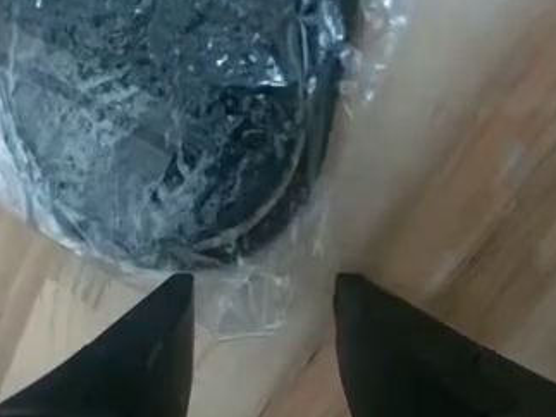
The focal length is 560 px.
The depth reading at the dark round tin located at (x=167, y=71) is 0.103 m.
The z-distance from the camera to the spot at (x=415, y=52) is 0.096 m.
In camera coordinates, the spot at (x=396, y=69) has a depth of 0.098 m.
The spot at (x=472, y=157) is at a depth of 0.098 m.
